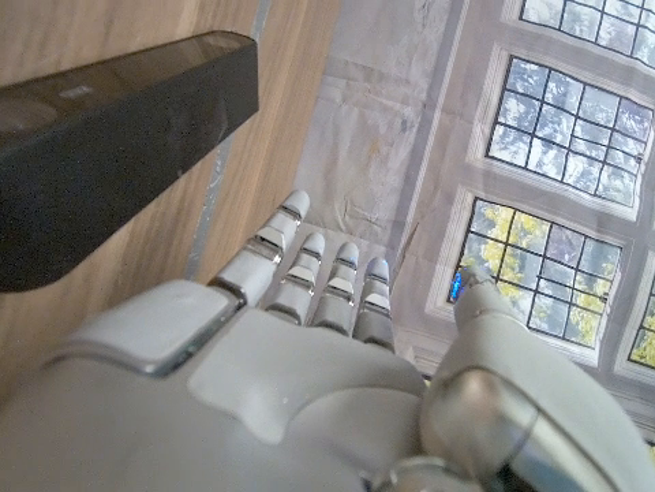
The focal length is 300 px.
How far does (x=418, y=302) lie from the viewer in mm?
476

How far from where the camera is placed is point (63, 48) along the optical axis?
0.381 ft

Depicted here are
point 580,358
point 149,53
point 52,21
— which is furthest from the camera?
point 580,358

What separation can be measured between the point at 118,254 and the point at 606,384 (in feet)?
2.260

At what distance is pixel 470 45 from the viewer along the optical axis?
508 millimetres

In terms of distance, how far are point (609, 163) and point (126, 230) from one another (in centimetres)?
67.7

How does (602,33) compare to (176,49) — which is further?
(602,33)

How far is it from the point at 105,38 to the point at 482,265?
0.495 m

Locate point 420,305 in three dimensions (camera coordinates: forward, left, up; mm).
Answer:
(476, -152, -89)

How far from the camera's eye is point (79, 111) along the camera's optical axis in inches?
3.95

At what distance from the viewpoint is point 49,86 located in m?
0.107

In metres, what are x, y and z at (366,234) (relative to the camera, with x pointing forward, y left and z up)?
(0.495, -0.066, 0.017)

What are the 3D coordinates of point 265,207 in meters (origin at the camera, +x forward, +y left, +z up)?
(0.394, 0.077, 0.045)

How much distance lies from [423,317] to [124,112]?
45.2 centimetres

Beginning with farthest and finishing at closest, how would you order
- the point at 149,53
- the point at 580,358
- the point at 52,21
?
the point at 580,358 > the point at 149,53 > the point at 52,21

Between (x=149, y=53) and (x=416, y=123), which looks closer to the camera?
(x=149, y=53)

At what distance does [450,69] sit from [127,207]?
548 millimetres

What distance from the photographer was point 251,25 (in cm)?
24.6

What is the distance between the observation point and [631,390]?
18.63 inches

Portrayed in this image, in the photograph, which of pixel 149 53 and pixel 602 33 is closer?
pixel 149 53

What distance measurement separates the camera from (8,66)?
0.102 m

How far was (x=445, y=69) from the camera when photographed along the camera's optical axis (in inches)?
19.98

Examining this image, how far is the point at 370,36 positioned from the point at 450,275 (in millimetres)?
401
